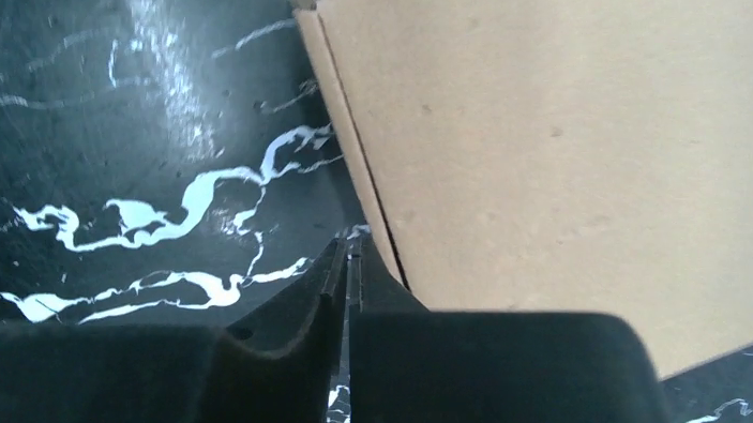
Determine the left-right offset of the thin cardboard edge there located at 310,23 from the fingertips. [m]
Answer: 0.008 left
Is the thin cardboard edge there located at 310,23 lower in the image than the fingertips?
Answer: no
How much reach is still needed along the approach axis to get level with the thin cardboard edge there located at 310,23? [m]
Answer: 0.031
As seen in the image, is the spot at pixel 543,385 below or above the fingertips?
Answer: below
